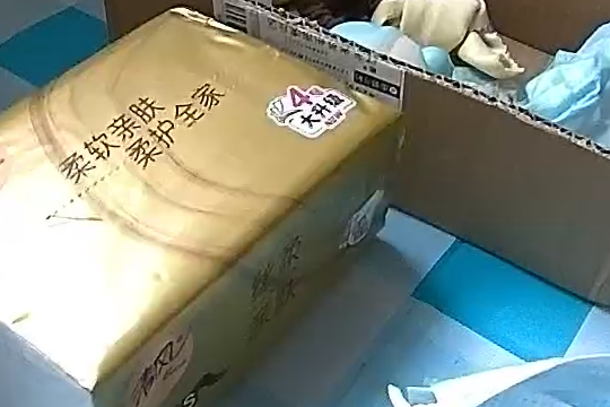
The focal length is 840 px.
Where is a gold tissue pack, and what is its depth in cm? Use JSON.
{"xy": [99, 253], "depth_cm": 20.6}
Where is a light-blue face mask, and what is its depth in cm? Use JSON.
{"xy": [595, 91], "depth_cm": 27.1}
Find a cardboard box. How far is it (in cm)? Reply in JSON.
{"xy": [576, 213], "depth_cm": 24.9}
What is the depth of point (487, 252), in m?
0.29
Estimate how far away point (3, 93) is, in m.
0.35
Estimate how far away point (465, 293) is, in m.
0.28
